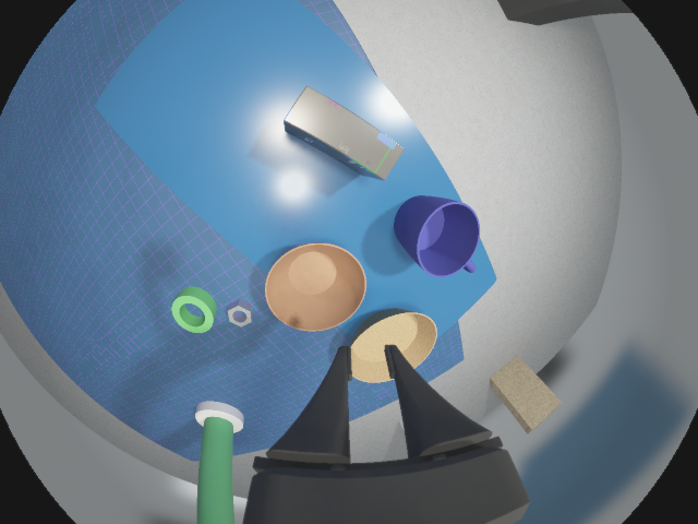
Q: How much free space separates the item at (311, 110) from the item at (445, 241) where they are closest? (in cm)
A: 5.0
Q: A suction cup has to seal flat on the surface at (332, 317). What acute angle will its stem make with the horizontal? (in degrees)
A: 25
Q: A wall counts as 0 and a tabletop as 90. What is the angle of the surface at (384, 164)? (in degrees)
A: 90
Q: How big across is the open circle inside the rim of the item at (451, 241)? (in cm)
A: 7.0
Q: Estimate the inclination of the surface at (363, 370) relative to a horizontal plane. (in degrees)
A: 64
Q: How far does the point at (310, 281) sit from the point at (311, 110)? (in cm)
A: 16.7
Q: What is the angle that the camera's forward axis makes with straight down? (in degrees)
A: 29
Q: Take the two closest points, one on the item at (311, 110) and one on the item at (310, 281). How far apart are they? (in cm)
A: 6.4
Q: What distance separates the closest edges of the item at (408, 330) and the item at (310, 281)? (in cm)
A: 3.6
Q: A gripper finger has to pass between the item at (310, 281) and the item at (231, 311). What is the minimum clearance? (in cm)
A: 4.0
